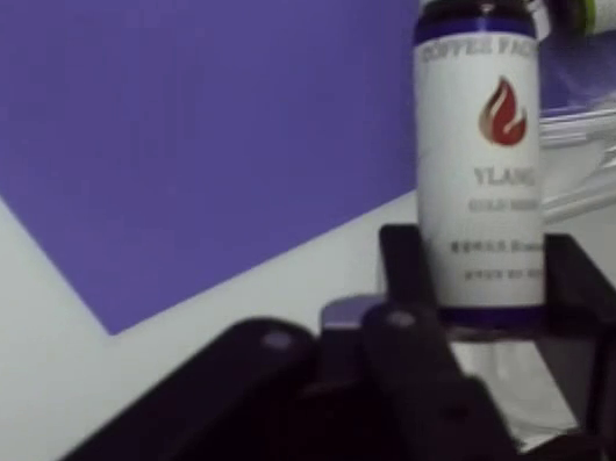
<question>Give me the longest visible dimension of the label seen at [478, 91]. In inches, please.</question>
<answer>It's 2.2 in long.</answer>
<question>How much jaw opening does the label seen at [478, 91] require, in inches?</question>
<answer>Looks like 0.9 in.</answer>
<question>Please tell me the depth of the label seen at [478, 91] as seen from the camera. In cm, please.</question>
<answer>Roughly 16.6 cm.</answer>
